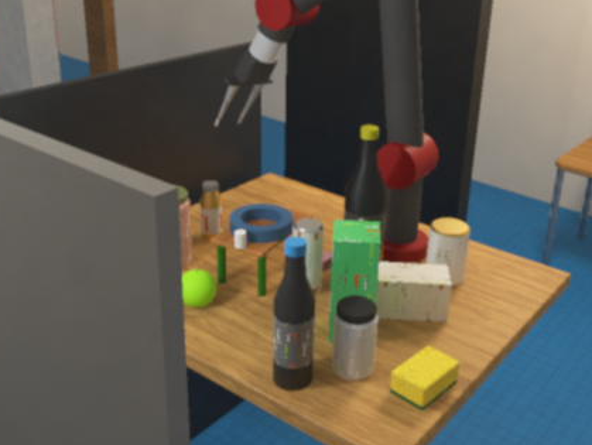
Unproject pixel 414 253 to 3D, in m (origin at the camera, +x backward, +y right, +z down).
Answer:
(-1.424, 0.232, 0.061)

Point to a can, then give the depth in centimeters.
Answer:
(450, 246), 132.2 centimeters

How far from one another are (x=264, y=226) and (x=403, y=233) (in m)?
0.29

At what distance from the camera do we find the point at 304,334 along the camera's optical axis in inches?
41.53

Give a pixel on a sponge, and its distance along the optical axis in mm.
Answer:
(424,377), 1061 mm

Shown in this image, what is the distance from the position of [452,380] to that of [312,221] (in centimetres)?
37.3

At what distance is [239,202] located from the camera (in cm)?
168.3

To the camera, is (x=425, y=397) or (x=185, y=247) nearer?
(x=425, y=397)

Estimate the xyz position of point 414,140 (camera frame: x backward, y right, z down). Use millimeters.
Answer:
(-1350, 221, -153)

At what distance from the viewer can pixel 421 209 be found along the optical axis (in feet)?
8.04

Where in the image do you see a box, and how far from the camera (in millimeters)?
(413, 291), 1237 millimeters

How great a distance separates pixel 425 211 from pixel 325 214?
0.89m

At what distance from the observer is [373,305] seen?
3.572 ft

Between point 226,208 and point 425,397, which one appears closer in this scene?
point 425,397

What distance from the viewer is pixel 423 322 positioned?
125.5 cm

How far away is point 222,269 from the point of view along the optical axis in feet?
4.42

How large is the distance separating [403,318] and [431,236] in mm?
173

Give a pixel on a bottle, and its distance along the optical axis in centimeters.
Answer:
(294, 321), 104.1 centimeters

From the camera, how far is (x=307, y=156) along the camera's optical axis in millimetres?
2702

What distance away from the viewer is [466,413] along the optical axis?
2090 mm

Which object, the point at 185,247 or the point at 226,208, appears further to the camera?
the point at 226,208
